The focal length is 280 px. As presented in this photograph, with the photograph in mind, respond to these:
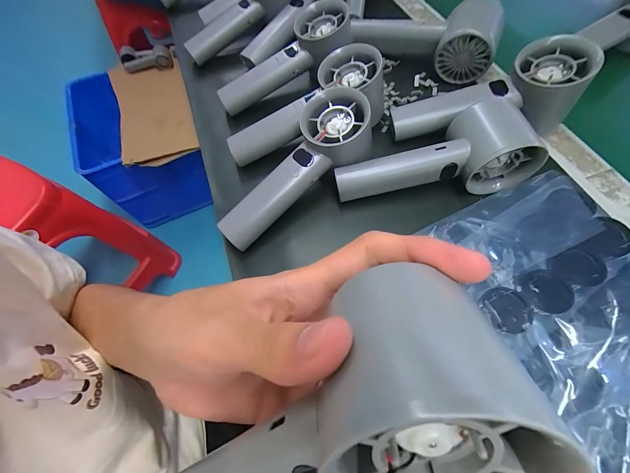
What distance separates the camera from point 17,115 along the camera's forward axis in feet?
3.84

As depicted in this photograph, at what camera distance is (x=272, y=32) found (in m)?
0.34

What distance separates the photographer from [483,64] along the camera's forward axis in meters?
0.28

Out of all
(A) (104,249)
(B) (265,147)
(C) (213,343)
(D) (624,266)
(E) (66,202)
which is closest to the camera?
(C) (213,343)

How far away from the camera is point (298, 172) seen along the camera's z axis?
9.03 inches

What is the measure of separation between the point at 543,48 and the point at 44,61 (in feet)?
5.19

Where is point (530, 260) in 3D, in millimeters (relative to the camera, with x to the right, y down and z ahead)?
(153, 17, 196)

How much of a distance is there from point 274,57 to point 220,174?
0.14 meters

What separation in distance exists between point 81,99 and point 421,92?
4.376 feet

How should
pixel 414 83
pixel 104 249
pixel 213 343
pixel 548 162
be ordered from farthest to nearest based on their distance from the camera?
1. pixel 104 249
2. pixel 414 83
3. pixel 548 162
4. pixel 213 343

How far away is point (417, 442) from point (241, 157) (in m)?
0.26

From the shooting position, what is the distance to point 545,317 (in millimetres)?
184

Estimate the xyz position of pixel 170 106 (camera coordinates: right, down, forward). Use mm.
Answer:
(-465, -419, 894)

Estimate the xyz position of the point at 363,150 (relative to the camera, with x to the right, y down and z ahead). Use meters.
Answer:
(0.041, -0.073, 0.237)

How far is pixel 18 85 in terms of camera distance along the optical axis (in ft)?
3.74

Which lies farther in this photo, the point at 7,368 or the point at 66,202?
the point at 66,202

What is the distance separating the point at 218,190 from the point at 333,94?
5.57 inches

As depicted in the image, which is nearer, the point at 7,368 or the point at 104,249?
the point at 7,368

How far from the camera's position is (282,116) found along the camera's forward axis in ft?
0.89

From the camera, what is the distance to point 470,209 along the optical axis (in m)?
0.21

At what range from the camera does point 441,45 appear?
0.930 feet

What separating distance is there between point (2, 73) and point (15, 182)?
952 millimetres
